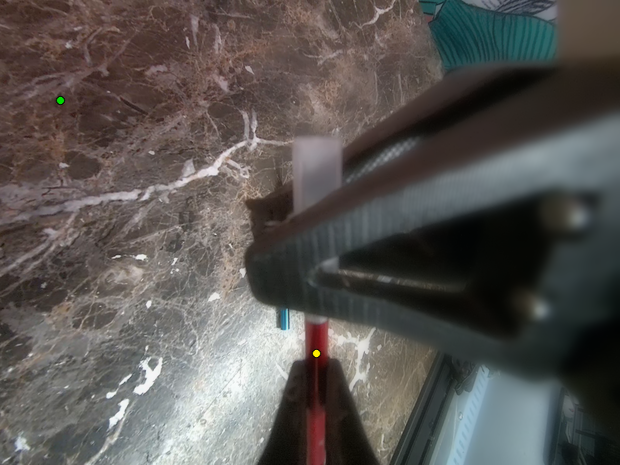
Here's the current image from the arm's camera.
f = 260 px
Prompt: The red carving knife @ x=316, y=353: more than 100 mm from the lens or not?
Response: No

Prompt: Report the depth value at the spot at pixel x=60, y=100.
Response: 157 mm

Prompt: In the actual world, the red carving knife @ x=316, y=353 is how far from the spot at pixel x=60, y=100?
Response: 201 mm

